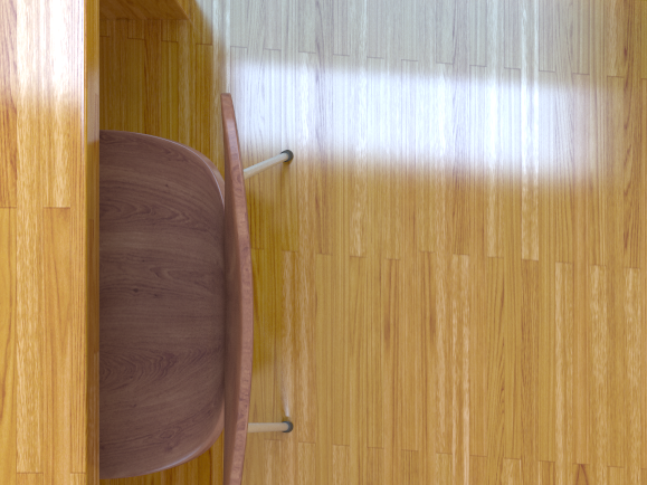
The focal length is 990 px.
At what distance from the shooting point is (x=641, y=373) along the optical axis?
149 centimetres

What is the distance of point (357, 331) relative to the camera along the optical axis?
4.93 feet

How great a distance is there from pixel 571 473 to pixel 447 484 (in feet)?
0.62

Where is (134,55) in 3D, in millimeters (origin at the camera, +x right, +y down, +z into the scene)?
(-286, -284, 1513)

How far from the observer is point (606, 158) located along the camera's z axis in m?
1.50

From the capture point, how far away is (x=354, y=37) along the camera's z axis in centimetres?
151

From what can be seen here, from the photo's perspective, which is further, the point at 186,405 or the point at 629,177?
the point at 629,177

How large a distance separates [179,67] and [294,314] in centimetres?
41

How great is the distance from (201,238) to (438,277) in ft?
1.61

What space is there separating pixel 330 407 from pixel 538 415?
1.04ft

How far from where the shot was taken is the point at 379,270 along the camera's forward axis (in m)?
1.50

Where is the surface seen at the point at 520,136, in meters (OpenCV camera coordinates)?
(0.30, -0.16, 1.50)

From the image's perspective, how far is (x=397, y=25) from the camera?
151 cm

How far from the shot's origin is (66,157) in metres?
0.91

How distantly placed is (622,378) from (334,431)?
1.46 ft

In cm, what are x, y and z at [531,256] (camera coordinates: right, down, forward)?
(32, 2, 150)

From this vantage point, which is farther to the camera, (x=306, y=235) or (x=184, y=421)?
(x=306, y=235)

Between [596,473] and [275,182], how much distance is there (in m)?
0.66

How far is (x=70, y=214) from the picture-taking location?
0.91 m

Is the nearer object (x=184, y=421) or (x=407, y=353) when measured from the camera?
(x=184, y=421)

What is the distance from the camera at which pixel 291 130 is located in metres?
1.51
